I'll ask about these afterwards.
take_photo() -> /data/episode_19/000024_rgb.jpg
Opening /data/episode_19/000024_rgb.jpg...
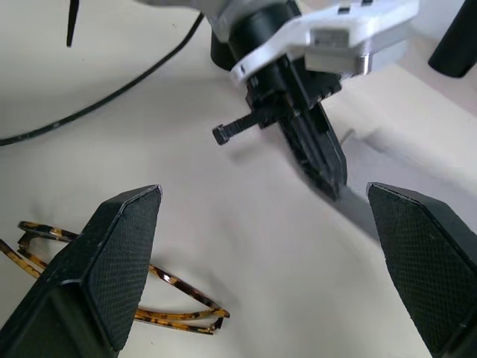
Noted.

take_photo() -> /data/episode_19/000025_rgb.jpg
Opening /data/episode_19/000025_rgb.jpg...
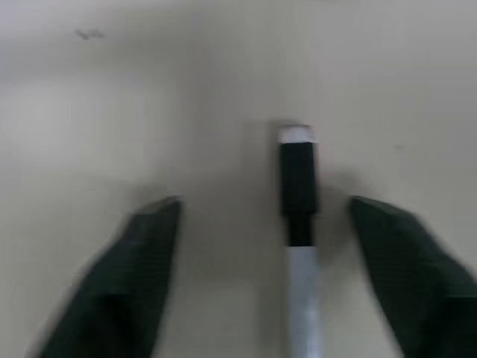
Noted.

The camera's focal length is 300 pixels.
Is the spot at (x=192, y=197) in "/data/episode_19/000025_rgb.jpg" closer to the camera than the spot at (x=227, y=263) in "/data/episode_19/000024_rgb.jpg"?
yes
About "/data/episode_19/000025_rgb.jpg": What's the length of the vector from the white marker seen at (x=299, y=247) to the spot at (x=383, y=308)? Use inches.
approx. 1.1 inches
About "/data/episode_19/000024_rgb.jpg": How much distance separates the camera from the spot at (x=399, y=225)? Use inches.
approx. 3.2 inches
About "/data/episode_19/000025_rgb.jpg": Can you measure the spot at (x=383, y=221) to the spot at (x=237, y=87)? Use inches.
approx. 2.7 inches
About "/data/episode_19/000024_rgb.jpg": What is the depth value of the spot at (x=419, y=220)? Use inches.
approx. 2.9 inches
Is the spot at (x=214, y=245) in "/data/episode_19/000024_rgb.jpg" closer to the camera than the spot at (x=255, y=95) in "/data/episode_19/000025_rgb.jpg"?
no
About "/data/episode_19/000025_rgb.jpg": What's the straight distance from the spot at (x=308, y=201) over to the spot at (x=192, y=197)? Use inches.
approx. 1.5 inches
